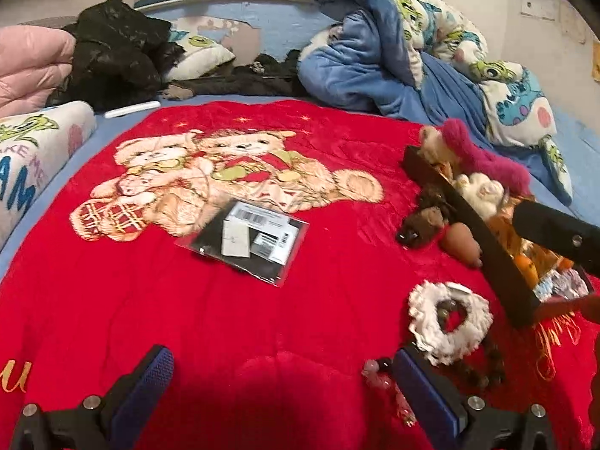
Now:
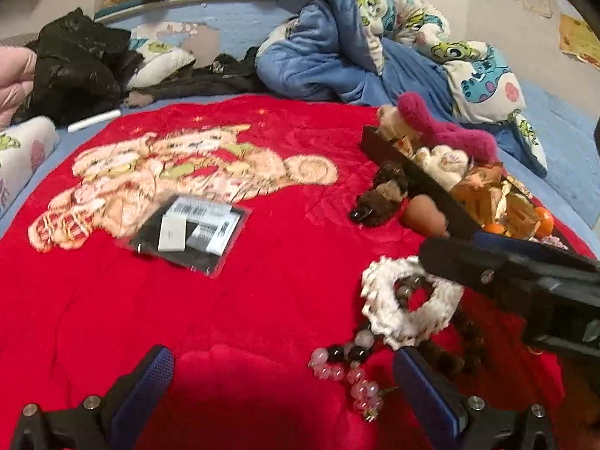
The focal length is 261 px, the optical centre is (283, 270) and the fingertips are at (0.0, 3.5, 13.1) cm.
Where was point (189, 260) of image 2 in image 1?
[253, 267]
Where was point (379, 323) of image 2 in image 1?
[423, 341]
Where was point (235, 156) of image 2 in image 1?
[285, 163]
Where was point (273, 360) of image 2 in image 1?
[333, 368]
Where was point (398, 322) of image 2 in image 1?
[439, 341]
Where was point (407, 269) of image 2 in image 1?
[446, 293]
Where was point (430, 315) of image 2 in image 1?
[464, 337]
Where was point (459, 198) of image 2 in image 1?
[493, 229]
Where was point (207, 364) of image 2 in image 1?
[272, 369]
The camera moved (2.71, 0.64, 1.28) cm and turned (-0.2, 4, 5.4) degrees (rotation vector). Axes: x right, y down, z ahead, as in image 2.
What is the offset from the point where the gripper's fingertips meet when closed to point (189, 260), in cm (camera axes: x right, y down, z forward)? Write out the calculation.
In image 1: (253, 267)
Lens distortion: too large to triangulate
Estimated depth ~ 15.4 cm
Right of the camera ~ -5.8 cm
Down from the camera ~ -0.6 cm
Offset = (right, down, depth) - fingertips = (-5.8, -0.6, 15.4) - (0.0, 3.5, 13.1) = (-5.8, -4.1, 2.3) cm
Would closing now pinch that exact spot? no
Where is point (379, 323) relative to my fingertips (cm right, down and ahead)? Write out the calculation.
In image 1: (423, 341)
Lens distortion: too large to triangulate
Estimated depth ~ 12.5 cm
Right of the camera ~ 4.9 cm
Down from the camera ~ 2.7 cm
Offset = (right, down, depth) - fingertips = (4.9, 2.7, 12.5) - (0.0, 3.5, 13.1) = (4.9, -0.8, -0.6) cm
Would closing now pinch that exact spot? maybe
